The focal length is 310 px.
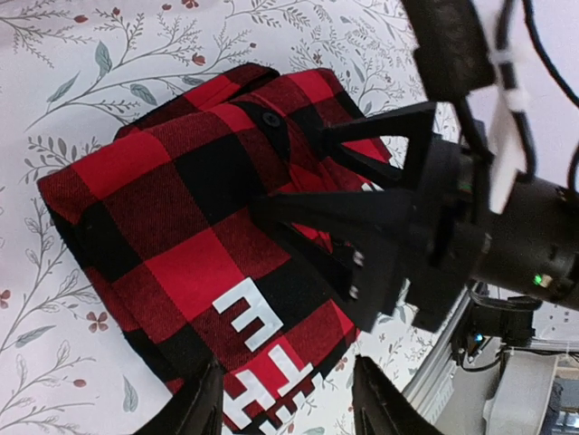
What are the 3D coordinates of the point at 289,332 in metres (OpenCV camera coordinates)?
(0.001, 0.070, 0.173)

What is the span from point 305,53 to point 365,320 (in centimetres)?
26.0

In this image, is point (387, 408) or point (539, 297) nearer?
point (387, 408)

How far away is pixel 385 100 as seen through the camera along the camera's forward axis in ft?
1.19

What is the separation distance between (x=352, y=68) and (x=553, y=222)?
29.2cm

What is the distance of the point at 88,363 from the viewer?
0.14m

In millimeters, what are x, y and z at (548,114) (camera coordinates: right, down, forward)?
(498, -188, 419)

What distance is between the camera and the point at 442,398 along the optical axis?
40.6 cm

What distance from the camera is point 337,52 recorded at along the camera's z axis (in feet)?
1.03

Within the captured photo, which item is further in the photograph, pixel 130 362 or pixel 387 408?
pixel 130 362

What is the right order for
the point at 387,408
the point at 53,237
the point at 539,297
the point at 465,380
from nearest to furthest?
the point at 387,408, the point at 539,297, the point at 53,237, the point at 465,380

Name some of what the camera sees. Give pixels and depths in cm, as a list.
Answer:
- flannel [181,217]: 14.3 cm

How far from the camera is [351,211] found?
0.10 m

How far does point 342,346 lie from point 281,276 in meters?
0.08

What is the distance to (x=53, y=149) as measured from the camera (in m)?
0.14

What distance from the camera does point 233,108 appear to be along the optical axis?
0.556ft

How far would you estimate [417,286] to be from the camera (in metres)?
0.10

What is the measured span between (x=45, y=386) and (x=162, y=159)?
0.15 meters
